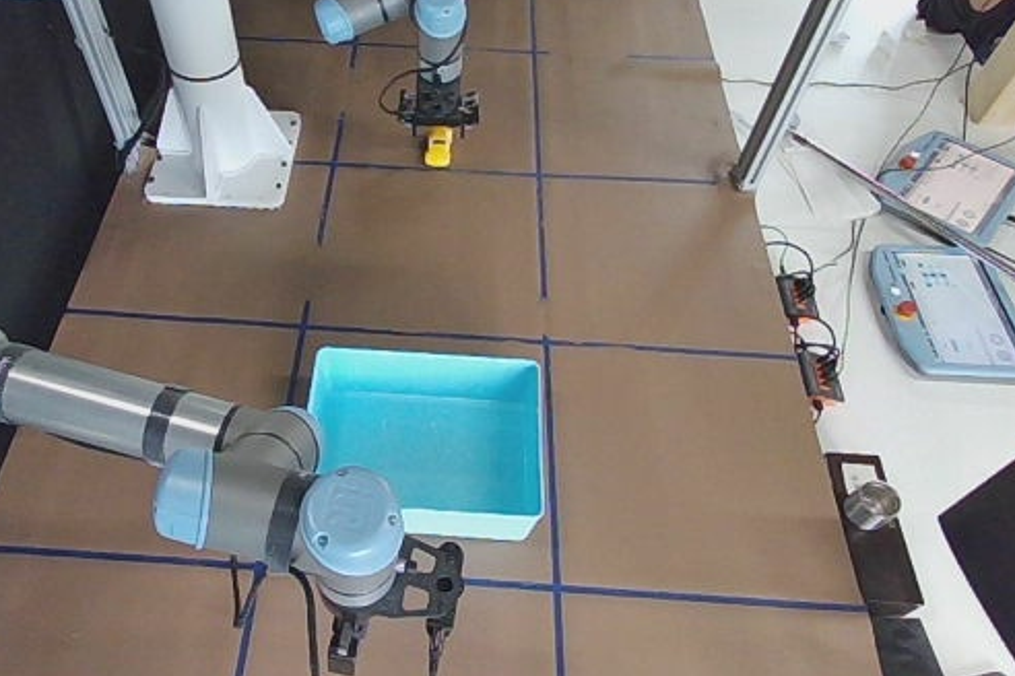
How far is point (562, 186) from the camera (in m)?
1.451
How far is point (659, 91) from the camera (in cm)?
161.9
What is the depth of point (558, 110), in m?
1.583
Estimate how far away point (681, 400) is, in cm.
118.0
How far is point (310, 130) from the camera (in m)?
1.538
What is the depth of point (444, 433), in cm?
113.0
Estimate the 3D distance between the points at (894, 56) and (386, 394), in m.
1.620
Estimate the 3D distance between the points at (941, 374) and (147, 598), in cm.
133.2
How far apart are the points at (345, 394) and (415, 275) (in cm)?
27.1
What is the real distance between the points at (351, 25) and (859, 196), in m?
1.078
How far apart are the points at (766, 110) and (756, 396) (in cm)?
51.9
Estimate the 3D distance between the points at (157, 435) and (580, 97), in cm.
124.4
